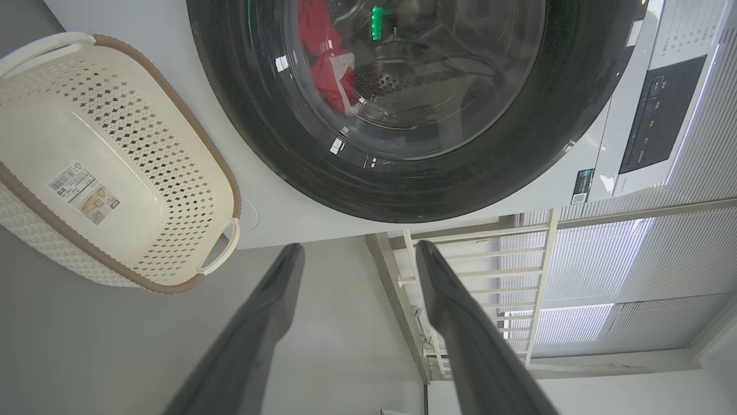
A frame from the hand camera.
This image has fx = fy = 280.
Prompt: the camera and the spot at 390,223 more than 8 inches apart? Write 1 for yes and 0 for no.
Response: 1

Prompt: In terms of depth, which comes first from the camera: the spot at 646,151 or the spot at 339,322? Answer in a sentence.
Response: Between the spot at 646,151 and the spot at 339,322, the lens is nearest to the spot at 646,151.

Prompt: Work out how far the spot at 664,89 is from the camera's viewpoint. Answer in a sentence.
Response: Relative to the camera, the spot at 664,89 sits at a depth of 13.0 inches.

